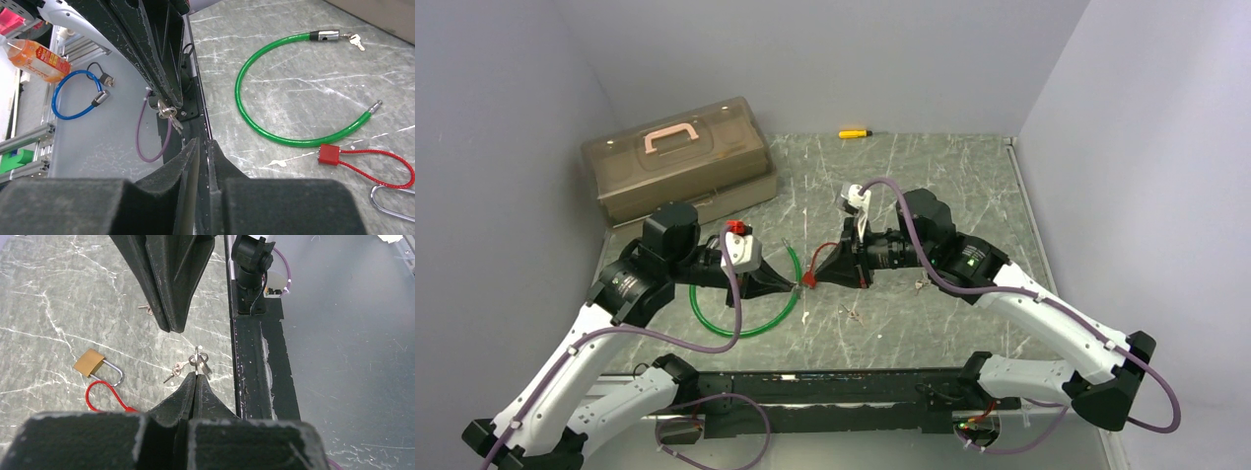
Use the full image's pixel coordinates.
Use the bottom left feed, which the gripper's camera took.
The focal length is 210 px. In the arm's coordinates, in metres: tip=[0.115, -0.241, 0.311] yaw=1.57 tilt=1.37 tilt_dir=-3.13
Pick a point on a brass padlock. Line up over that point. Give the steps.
Brass padlock: pixel (90, 363)
Spot straight below the gripper: (210, 433)
Gap right in the picture ≈ -0.268 m
Gap up in the picture ≈ 0.142 m
Picture right, in the arm's axes = (cos(yaw), sin(yaw)) = (cos(1.57), sin(1.57)) = (0.001, 1.000)
Picture up, in the arm's axes = (-sin(yaw), cos(yaw)) = (-1.000, 0.001)
Move = gap right · picture right + gap up · picture up = -0.268 · (0.001, 1.000) + 0.142 · (-1.000, 0.001) = (-0.142, -0.268) m
New position = tip + move = (0.115, -0.241) + (-0.142, -0.268) = (-0.027, -0.509) m
Distance to move = √((-0.142)² + (-0.268)²) = 0.303 m
Already lined up (within 0.02 m)? 0.303 ≥ 0.02, so no
